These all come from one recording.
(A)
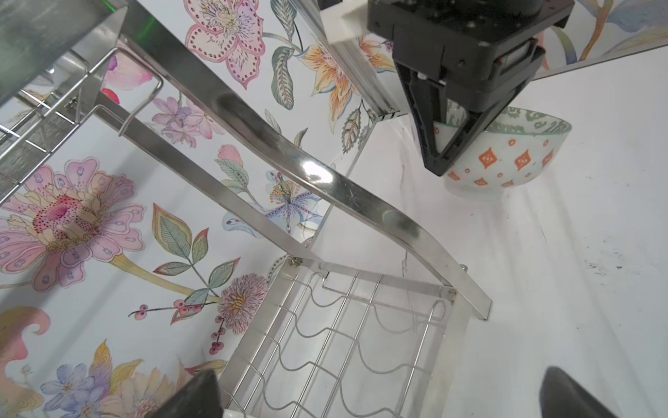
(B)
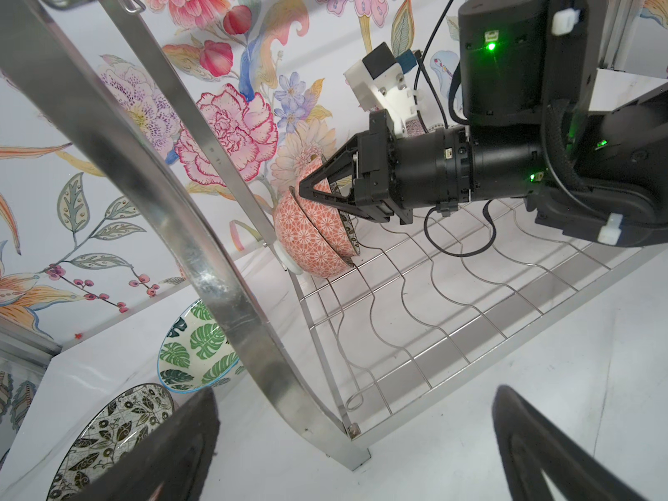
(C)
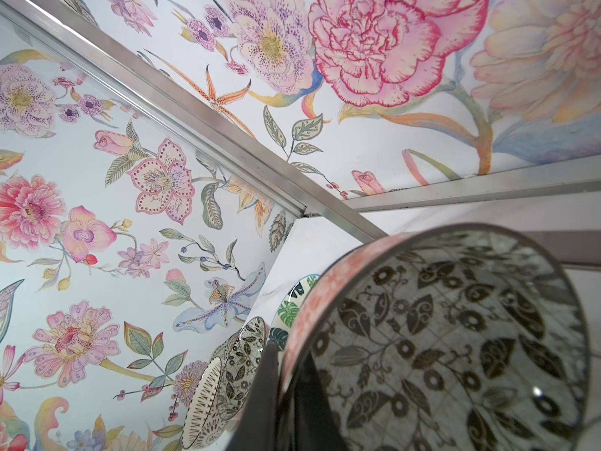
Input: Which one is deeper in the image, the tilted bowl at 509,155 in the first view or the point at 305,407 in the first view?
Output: point at 305,407 in the first view
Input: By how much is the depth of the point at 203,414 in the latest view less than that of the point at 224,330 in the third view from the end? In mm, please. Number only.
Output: 142
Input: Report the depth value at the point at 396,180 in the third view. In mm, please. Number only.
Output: 356
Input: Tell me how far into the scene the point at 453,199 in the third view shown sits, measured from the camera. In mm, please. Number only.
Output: 285
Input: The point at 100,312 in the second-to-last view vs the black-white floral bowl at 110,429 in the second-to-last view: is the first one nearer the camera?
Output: Nope
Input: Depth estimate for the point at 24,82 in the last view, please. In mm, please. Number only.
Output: 447
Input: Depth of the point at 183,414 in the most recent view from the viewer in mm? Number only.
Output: 561
